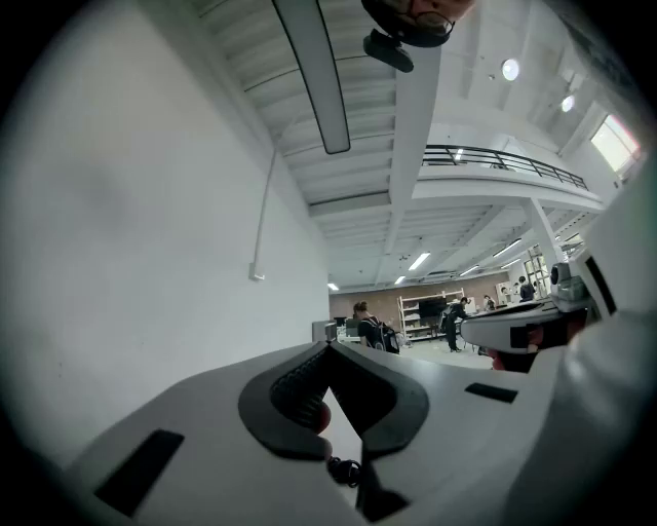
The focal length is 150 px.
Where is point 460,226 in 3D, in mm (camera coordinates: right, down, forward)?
(2842, -824, 2695)

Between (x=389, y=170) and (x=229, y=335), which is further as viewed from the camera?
(x=389, y=170)

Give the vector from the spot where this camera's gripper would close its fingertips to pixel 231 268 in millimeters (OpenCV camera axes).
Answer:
(-468, -35, 558)

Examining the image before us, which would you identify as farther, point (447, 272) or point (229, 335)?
point (447, 272)

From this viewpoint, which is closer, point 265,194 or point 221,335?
point 221,335

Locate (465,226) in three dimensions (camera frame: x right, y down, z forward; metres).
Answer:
(2.985, -0.833, 2.674)

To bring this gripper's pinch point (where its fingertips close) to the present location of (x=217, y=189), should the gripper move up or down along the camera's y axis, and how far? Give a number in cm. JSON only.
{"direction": "up", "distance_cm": 40.6}

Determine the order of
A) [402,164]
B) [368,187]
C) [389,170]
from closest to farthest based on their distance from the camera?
[402,164] < [389,170] < [368,187]

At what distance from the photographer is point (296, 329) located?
1.272 m

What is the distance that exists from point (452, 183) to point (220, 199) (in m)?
2.598

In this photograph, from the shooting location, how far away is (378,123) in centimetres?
106.6

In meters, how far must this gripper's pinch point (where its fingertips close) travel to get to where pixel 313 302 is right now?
1.813

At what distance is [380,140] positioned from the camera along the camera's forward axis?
122.1 centimetres

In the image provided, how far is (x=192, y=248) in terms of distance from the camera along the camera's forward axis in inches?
18.50

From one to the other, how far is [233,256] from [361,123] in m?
1.483

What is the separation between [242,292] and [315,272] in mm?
1406

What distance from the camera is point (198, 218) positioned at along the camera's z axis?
49.8cm

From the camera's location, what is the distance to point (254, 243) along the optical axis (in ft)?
2.831

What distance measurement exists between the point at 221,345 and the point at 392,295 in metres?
5.382

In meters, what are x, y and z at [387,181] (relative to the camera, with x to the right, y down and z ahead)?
(0.743, -1.049, 1.740)

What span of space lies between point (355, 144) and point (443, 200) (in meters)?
1.495

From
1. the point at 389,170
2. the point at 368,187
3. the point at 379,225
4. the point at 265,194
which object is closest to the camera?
the point at 265,194

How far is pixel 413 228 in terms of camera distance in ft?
9.143

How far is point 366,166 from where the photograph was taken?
5.058ft

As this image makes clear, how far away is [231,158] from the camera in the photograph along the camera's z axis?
674 mm

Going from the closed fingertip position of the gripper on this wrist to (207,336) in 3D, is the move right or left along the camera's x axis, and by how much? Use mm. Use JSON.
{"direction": "left", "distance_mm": 474}

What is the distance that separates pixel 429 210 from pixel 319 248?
1987mm
